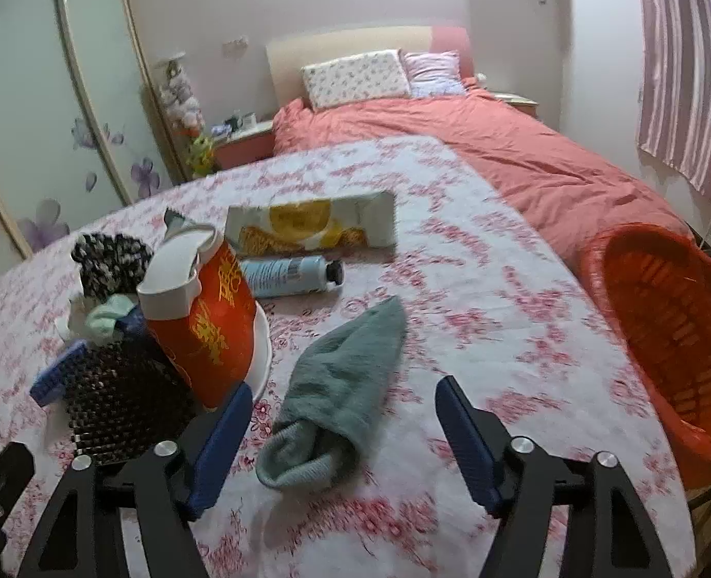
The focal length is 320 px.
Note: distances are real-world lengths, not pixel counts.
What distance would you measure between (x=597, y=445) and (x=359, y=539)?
124 mm

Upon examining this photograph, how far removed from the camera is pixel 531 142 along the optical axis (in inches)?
43.22

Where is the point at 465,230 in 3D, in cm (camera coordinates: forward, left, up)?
(24.9, -9.0, 4.9)

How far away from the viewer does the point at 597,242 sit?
0.233 meters

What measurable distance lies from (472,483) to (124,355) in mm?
165

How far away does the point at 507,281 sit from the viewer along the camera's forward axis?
0.657 ft

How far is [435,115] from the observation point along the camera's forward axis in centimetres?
147.0

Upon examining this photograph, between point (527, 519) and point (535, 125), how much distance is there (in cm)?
176.8

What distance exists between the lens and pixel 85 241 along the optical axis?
174 millimetres

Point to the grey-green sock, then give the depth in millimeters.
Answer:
[341,374], 135 millimeters

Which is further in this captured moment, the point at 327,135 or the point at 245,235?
the point at 327,135

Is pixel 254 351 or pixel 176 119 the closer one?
pixel 254 351

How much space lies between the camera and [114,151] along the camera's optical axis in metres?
1.202

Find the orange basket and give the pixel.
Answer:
(680, 339)

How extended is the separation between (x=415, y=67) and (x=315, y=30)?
0.728 metres

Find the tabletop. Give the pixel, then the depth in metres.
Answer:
(474, 287), 0.200 metres

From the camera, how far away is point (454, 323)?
0.595 feet

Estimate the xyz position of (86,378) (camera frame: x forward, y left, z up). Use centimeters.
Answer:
(12.4, 14.9, -4.8)

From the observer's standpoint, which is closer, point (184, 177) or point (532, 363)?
point (532, 363)

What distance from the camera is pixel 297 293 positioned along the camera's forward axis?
211 millimetres
